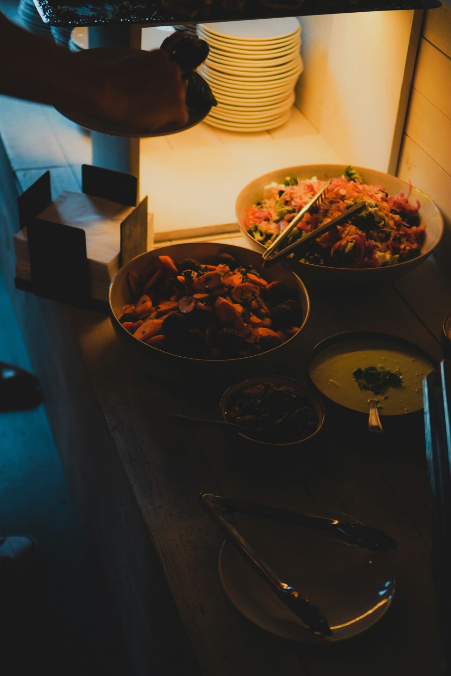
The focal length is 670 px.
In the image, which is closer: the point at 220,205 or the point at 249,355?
the point at 249,355

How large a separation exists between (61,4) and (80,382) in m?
0.73

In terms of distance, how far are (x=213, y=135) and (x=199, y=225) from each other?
50 cm

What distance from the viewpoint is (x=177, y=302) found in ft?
4.20

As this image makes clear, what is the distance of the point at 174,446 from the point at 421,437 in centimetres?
42

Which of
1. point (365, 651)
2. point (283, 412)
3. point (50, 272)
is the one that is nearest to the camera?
point (365, 651)

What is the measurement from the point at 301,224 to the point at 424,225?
11.4 inches

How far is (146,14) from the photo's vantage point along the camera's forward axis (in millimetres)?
1209

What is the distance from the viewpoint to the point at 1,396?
6.51ft

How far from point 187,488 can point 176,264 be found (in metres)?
0.49

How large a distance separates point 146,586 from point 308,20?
1682 mm

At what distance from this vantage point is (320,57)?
2.00 metres

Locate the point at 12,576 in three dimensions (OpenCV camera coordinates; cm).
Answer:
(-53, 59, 167)

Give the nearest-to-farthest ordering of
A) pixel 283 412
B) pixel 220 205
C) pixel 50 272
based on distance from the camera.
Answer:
pixel 283 412, pixel 50 272, pixel 220 205

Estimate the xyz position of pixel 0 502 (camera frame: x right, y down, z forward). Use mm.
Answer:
(-653, 479, 1950)

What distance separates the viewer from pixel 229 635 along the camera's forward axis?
0.89 meters

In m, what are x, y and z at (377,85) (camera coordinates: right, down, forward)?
(0.39, -0.65, 1.72)

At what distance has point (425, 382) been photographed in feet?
2.00

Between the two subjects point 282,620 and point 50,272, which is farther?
point 50,272

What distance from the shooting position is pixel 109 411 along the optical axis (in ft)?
4.02

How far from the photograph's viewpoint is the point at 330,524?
3.13 feet

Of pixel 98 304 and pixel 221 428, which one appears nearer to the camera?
pixel 221 428

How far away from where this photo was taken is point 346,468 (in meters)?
1.12
